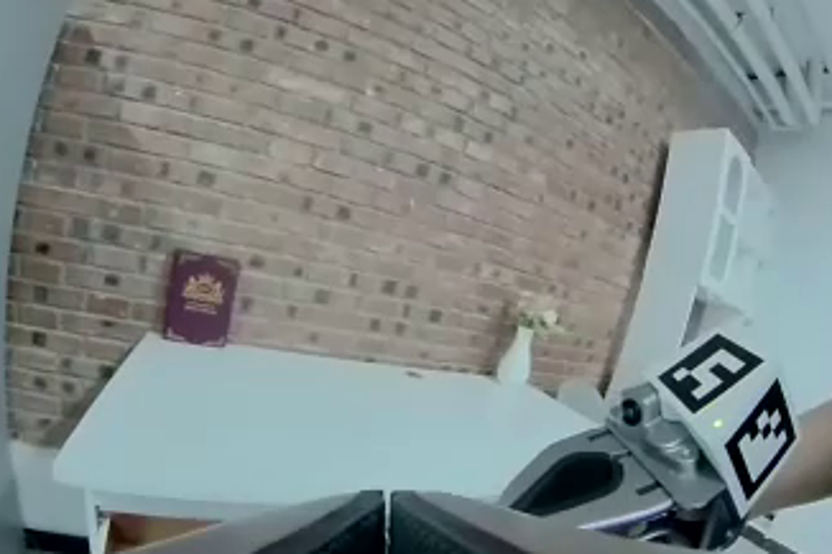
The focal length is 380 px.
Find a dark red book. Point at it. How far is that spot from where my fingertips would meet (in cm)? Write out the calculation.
Where the fingertips would meet: pixel (403, 484), depth ≈ 11.0 cm
Dark red book: pixel (202, 287), depth ≈ 87.2 cm
Forward = object depth - fingertip depth = 87.2 - 11.0 = 76.2 cm
Right of the fingertips ≈ -42.2 cm
Down from the fingertips ≈ -10.1 cm
Straight-line distance = √(forward² + right² + down²) = √(76.2² + (-42.2)² + (-10.1)²) = 87.7 cm
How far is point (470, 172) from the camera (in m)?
1.112
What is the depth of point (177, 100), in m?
0.791
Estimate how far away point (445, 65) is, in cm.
100.4
